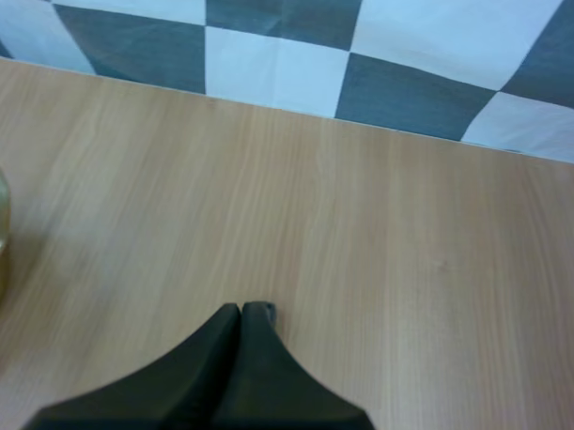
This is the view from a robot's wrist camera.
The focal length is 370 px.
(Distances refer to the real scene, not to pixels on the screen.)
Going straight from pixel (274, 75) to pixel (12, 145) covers 29 centimeters.
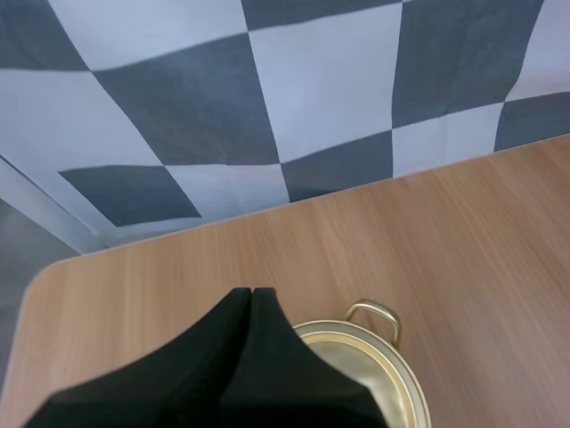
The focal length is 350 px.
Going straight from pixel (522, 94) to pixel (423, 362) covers 36 centimeters.
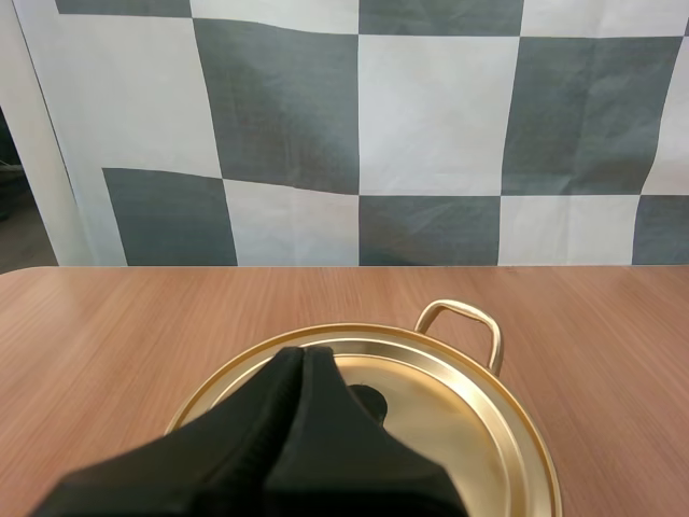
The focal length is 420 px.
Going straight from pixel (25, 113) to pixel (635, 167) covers 66 centimeters.
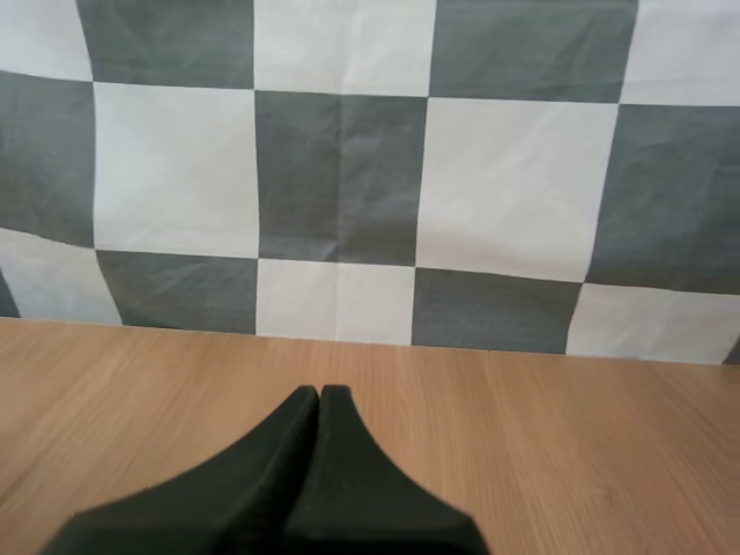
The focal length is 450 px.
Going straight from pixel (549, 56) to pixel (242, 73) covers 26 centimeters.
